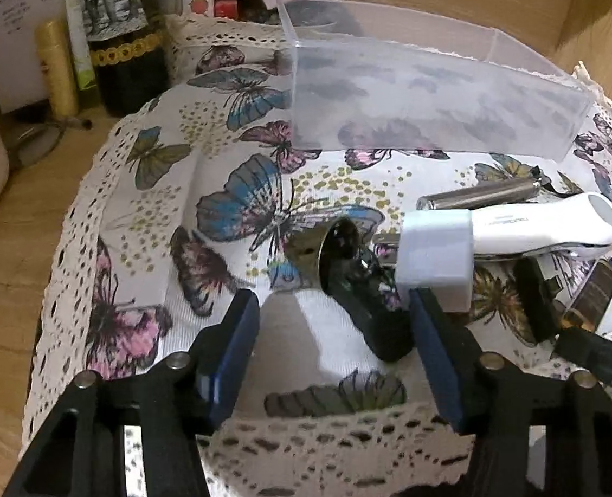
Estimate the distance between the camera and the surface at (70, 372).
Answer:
About 10.8 cm
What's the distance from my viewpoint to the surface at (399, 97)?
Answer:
About 18.1 cm
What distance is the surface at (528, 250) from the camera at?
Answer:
About 14.2 cm
